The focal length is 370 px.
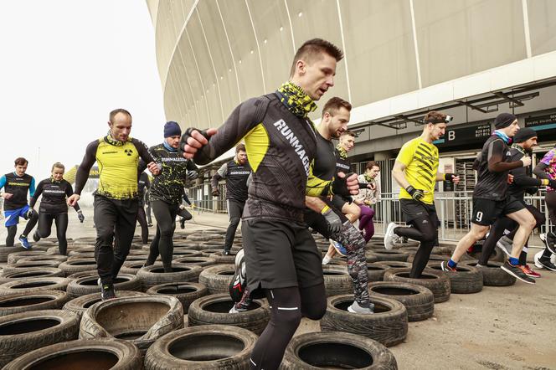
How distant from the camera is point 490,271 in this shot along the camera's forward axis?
17.2ft

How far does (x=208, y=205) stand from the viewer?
3753cm

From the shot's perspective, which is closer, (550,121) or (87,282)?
(87,282)

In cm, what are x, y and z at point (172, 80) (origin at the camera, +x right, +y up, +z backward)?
(-1064, 1055, -3725)

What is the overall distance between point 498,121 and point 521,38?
6.49 metres

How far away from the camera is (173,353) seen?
2.62 m

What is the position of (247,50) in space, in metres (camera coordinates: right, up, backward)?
(-1.80, 7.93, -21.72)

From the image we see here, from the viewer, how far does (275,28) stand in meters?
18.6

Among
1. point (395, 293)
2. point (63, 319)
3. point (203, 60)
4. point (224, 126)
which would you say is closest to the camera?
point (224, 126)

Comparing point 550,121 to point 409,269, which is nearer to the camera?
point 409,269

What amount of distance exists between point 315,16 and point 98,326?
1578cm

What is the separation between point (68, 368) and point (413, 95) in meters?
12.4

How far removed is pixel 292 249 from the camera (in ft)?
7.02

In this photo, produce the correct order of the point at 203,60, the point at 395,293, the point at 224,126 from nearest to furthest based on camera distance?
the point at 224,126, the point at 395,293, the point at 203,60

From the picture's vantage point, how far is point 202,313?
3.28m

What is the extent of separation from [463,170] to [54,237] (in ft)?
51.6

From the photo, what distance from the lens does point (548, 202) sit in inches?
248

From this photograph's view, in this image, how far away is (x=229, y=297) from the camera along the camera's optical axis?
375cm

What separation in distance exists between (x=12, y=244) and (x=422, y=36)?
13.1m

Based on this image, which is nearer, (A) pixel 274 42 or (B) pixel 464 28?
(B) pixel 464 28

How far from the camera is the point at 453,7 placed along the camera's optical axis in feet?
36.4

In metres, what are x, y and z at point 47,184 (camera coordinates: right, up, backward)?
(-5.03, 0.01, -8.02)

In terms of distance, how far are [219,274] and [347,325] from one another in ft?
7.21
